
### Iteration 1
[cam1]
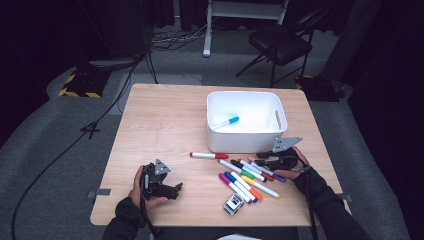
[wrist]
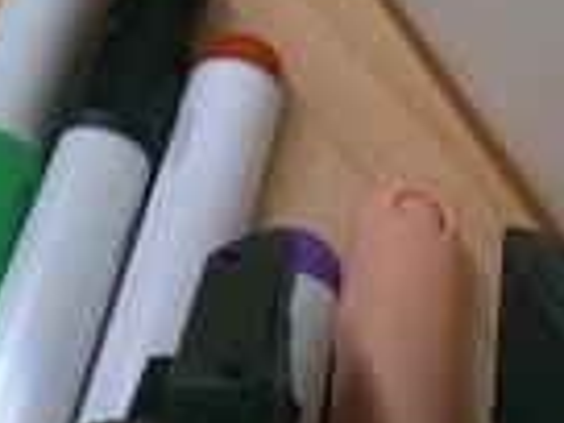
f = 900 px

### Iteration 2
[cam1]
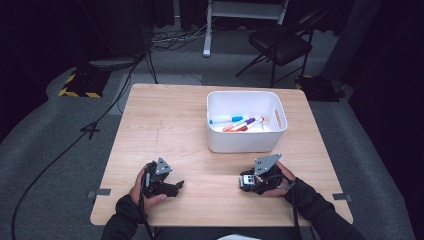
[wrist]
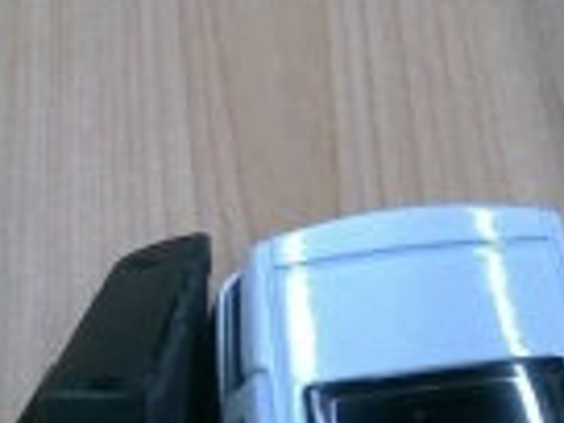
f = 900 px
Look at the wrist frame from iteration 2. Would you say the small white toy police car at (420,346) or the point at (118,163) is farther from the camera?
The point at (118,163)

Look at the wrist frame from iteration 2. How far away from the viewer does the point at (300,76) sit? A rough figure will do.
13 centimetres

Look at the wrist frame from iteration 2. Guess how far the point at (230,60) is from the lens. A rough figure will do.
13 centimetres

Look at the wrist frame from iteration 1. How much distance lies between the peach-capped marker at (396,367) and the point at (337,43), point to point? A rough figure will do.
7 centimetres

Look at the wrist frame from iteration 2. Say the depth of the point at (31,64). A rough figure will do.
13 centimetres

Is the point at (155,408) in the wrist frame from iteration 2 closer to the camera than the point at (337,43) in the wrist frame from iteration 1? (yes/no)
Yes

